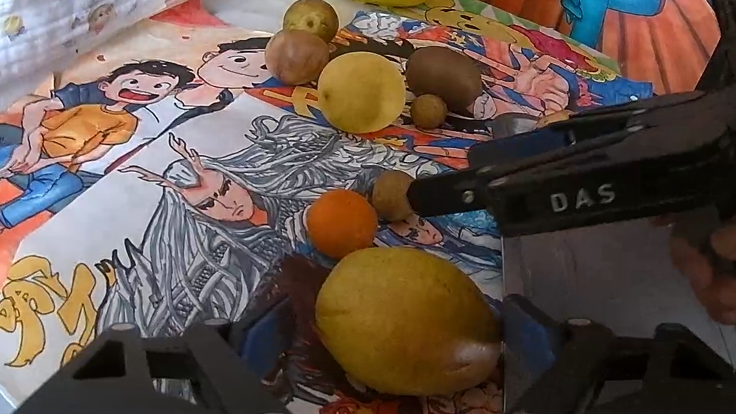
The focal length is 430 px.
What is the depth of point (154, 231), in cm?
16.6
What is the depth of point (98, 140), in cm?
21.9
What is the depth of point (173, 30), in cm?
35.0
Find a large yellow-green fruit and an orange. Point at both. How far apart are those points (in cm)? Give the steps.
Large yellow-green fruit: pixel (398, 316), depth ~ 13.0 cm
Orange: pixel (341, 223), depth ~ 18.7 cm
Difference in the image plane ~ 3.6 cm
Depth difference = 18.7 - 13.0 = 5.7 cm
Total distance = sqrt(difference in the image plane**2 + depth difference**2) = sqrt(3.6**2 + 5.7**2) = 6.7 cm
